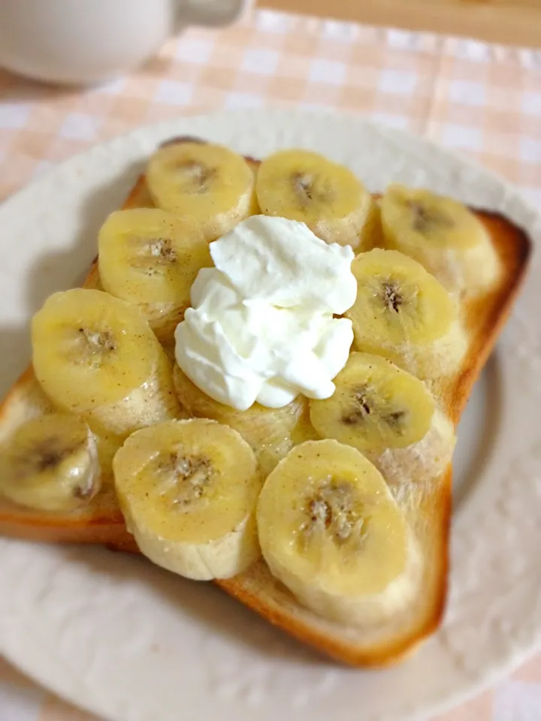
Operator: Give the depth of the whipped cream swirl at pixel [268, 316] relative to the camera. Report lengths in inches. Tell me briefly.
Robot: Roughly 10.2 in.
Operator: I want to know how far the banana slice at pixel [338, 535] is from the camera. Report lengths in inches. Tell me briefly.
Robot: 9.2 in or so.
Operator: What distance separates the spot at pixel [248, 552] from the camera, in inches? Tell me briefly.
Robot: Its depth is about 9.5 in.
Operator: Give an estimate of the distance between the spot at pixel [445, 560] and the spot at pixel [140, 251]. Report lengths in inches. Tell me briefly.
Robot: 4.2 in
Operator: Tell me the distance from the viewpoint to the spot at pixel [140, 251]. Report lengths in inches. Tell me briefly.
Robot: That's 11.1 in.
